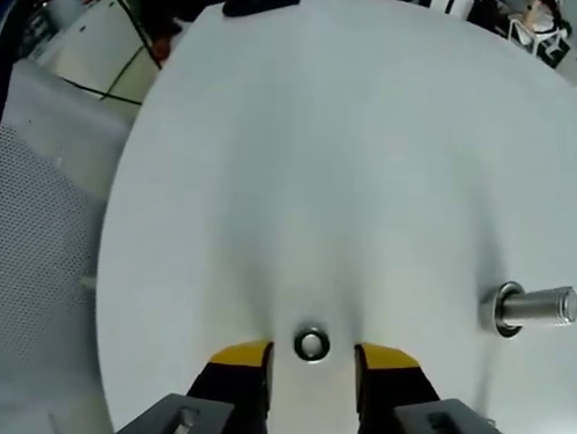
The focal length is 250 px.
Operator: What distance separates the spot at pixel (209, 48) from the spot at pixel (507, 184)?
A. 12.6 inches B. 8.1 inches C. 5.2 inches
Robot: A
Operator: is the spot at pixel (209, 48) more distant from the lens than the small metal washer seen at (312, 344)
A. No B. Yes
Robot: B
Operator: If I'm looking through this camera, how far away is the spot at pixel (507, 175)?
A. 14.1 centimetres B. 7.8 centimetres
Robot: A
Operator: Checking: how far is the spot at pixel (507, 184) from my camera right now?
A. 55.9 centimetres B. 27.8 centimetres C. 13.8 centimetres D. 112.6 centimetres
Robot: C
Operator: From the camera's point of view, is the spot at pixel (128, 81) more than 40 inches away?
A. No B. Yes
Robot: B
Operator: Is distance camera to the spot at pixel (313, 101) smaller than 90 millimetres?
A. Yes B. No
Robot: B
